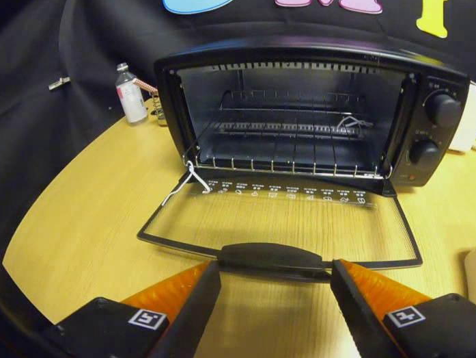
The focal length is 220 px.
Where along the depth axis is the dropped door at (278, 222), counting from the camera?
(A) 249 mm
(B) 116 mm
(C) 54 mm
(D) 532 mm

A

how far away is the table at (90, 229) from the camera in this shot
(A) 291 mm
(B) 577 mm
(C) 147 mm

A

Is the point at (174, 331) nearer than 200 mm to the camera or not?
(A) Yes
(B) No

A

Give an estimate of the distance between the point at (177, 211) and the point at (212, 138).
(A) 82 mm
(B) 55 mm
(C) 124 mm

C

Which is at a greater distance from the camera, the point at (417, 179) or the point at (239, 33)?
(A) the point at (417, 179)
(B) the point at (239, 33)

B

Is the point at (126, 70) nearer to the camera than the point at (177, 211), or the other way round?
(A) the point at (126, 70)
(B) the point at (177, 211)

B

